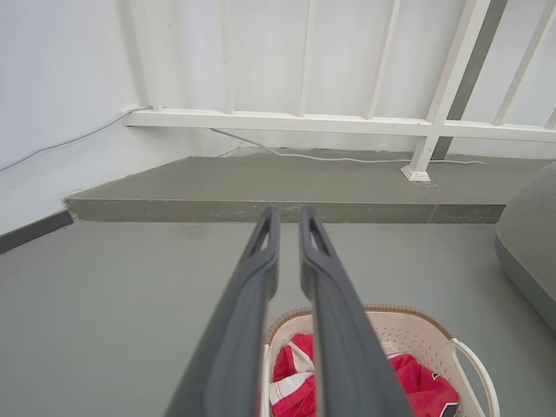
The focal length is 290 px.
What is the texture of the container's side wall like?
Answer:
Dotted with small holes
what is distance of the white slatted railing at pixel column 314, row 123 to the camera
Use meters.
Answer:
Close to 0.744 m.
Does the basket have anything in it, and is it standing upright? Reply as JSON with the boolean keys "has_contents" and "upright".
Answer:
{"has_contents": true, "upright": true}
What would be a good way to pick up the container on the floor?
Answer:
Lift it by its handles
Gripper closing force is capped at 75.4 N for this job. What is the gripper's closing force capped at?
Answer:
The closing force is capped at 75.4 N.
